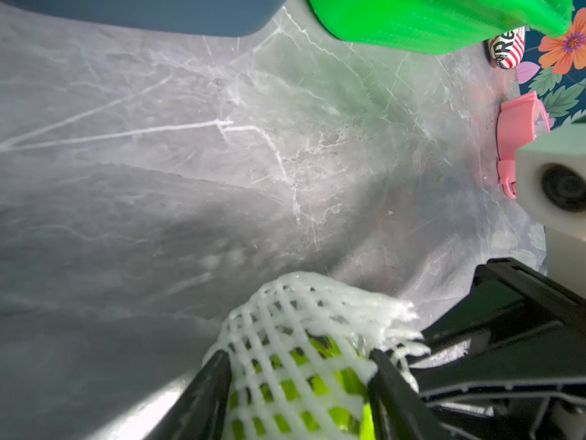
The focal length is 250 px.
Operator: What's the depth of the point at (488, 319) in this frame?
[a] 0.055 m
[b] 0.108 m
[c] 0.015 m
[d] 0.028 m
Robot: [b] 0.108 m
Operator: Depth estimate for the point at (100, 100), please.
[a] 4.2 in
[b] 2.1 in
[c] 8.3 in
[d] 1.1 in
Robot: [a] 4.2 in
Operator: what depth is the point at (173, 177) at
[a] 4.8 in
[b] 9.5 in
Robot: [a] 4.8 in
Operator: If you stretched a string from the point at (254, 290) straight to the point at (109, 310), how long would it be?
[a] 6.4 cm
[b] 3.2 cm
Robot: [a] 6.4 cm
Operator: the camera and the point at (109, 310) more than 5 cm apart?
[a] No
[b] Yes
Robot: [b] Yes
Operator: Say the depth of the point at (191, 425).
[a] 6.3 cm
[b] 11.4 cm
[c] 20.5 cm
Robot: [a] 6.3 cm
